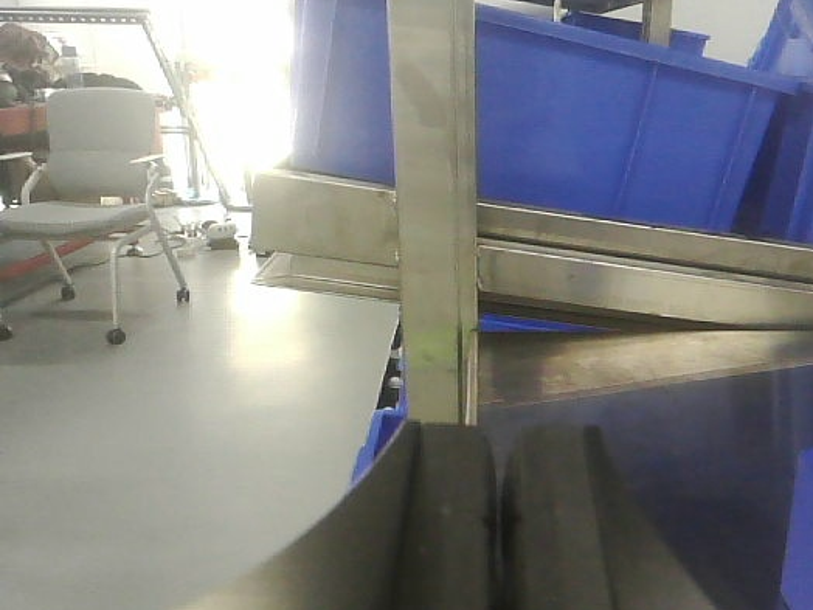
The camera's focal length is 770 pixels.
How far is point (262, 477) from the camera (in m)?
1.739
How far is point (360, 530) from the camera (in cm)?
8.6
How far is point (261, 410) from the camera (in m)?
2.062
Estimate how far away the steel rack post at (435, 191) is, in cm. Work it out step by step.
Actual size ≈ 6.2 cm
Edge pixels: (395, 192), (474, 191)
Apparent size = √((474 - 395)² + (192 - 191)²) = 79 px
Distance from the camera = focal length × actual size / apparent size = 770 × 6.2 / 79 = 60.4 cm
